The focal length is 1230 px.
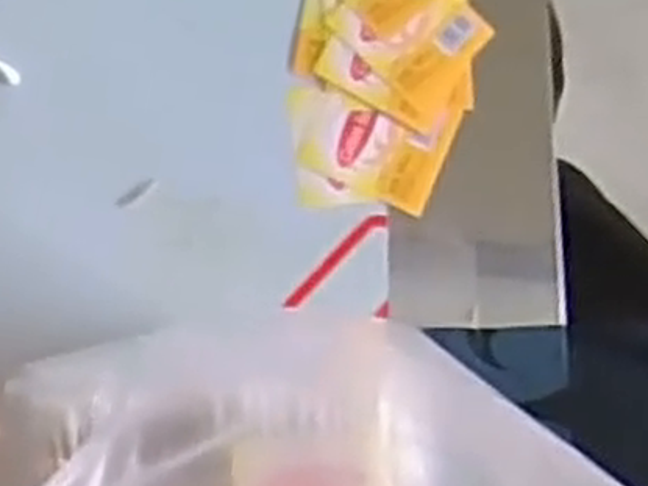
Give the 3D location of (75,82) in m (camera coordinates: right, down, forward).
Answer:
(-0.081, -0.053, 0.394)

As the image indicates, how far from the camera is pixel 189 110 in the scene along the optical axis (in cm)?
40.0

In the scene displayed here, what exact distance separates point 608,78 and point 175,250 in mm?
611

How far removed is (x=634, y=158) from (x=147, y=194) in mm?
600

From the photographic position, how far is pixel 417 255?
1.327ft

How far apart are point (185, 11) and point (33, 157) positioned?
7.0 centimetres

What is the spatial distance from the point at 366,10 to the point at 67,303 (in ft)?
0.453

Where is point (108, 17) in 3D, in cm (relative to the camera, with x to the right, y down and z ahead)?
(-7.1, -7.4, 39.9)

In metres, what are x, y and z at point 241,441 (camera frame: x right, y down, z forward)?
(-0.021, 0.050, 0.314)

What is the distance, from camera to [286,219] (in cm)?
39.9

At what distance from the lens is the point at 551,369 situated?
0.406 m

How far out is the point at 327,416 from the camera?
0.320 metres

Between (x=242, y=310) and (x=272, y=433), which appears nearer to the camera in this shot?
(x=272, y=433)

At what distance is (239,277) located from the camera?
39.2cm

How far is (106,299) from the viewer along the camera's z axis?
384 mm

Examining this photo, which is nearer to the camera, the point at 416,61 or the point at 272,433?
the point at 272,433

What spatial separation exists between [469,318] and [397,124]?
0.067m

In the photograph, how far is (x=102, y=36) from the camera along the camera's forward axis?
398 millimetres

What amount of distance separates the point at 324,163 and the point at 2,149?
10.5 centimetres

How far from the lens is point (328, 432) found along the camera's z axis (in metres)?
0.319
